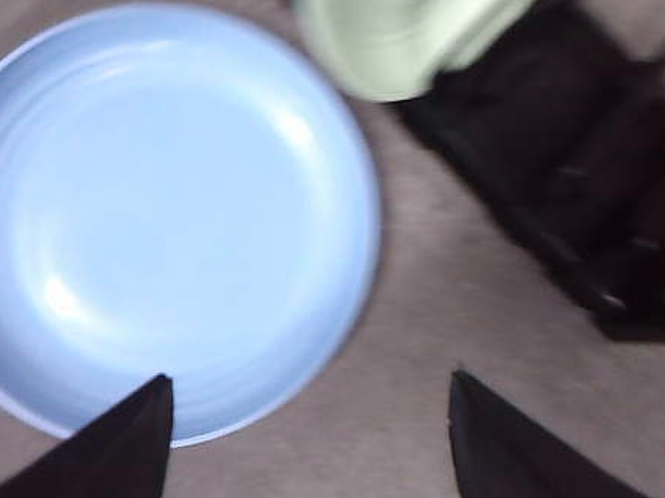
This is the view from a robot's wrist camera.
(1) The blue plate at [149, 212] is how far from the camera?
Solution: 12.8 inches
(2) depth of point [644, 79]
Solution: 14.1 inches
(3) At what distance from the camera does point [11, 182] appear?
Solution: 12.3 inches
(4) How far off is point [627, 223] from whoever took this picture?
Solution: 14.1 inches
